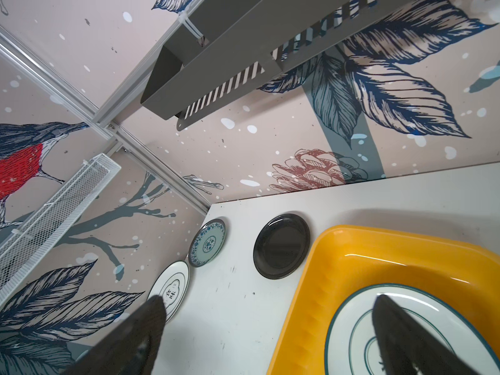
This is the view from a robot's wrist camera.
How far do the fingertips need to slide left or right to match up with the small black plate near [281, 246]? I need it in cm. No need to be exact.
Estimate: 3 cm right.
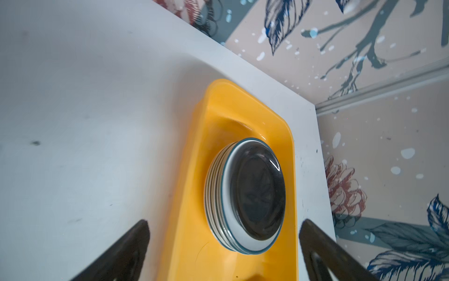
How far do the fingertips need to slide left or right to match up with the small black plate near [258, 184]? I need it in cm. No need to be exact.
Estimate: 6 cm right.
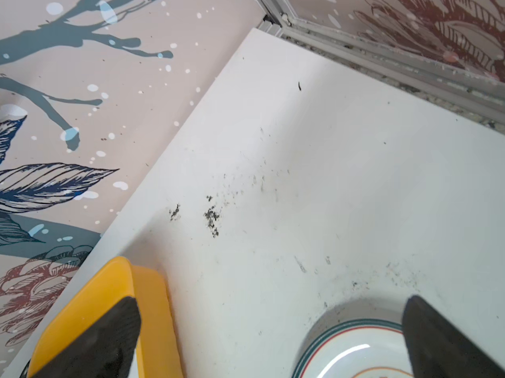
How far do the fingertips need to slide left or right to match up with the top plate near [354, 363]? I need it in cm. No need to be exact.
Estimate: 7 cm right.
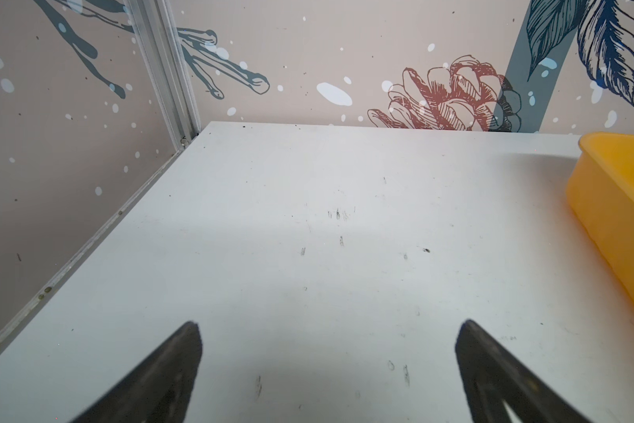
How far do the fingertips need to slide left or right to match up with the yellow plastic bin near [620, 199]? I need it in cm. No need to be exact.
Estimate: 25 cm right.
